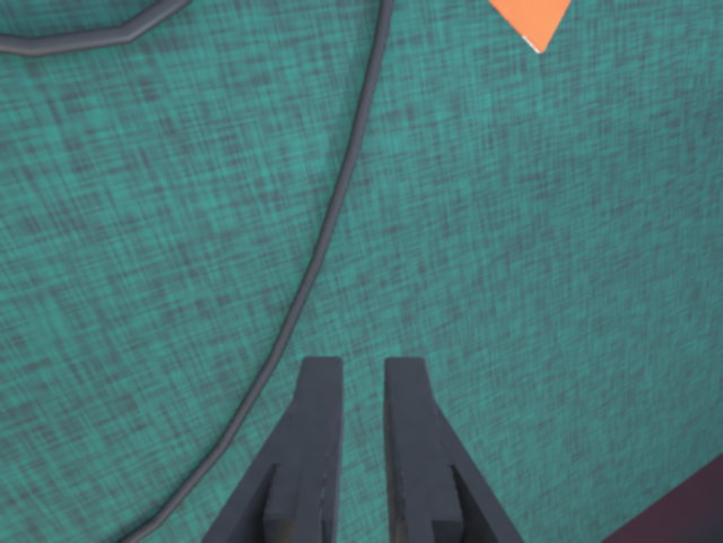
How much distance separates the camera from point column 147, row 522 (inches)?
7.7in.

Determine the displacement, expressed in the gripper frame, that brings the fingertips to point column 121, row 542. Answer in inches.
4.5in left / 4.9in down / 1.9in forward.

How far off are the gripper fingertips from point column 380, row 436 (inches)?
6.3in.

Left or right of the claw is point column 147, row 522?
Left.

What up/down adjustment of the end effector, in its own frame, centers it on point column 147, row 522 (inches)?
4.7in down.

